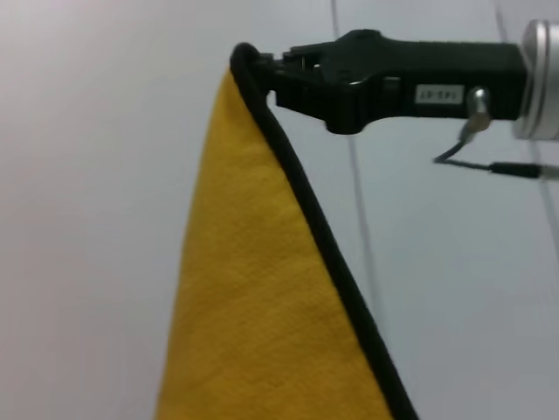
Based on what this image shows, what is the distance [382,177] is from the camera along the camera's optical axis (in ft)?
2.034

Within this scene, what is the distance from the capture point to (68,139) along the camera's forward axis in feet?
1.504

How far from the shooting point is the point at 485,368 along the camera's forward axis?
595mm

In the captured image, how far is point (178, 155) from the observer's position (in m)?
0.503

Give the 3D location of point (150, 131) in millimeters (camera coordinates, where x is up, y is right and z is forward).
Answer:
(75, -114, 497)

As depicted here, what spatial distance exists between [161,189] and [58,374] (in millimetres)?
175

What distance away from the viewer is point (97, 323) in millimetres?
426

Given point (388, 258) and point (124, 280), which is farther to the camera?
point (388, 258)

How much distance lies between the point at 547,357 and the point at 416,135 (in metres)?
0.312

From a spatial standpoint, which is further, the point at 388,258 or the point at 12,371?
the point at 388,258

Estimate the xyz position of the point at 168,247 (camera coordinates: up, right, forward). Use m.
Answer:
(-0.031, -0.093, 0.471)

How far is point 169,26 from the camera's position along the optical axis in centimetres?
54.2

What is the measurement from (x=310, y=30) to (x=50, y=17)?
0.964 feet

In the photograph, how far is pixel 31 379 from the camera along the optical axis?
0.395 m

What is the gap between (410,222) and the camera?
61.8 centimetres

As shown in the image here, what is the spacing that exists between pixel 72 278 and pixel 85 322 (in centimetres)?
3.6

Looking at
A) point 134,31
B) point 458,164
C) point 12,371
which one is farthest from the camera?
point 458,164

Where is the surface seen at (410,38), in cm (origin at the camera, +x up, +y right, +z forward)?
(23.7, 18.8, 73.5)

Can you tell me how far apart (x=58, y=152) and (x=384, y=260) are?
0.345 meters

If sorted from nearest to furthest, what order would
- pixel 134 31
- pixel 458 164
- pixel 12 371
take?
1. pixel 12 371
2. pixel 134 31
3. pixel 458 164

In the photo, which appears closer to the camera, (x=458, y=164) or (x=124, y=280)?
(x=124, y=280)

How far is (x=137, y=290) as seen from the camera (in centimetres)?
44.8

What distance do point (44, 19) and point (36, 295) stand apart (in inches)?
9.69
